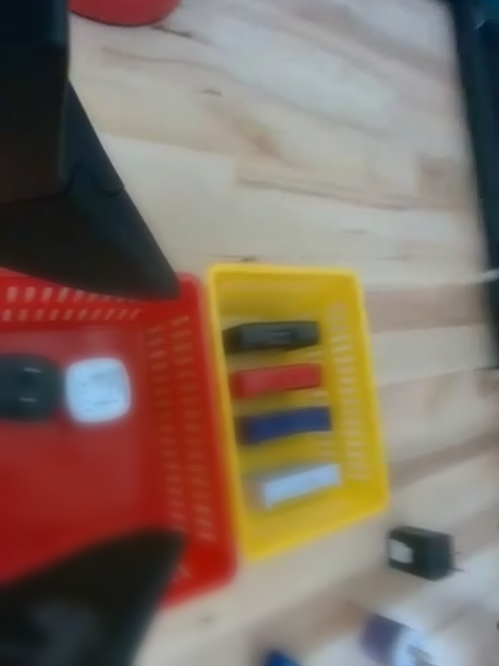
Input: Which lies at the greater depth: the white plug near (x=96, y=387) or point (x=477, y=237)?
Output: Point (x=477, y=237)
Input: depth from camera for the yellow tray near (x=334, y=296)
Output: 11.8 inches
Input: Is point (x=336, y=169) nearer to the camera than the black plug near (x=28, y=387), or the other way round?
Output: The black plug near (x=28, y=387)
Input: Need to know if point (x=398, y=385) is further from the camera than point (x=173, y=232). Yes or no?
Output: Yes
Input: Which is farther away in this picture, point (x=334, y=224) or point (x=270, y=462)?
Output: Point (x=334, y=224)
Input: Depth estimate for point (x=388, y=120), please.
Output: 17.5 inches
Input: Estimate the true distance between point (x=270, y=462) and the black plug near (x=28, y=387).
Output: 6.5 inches
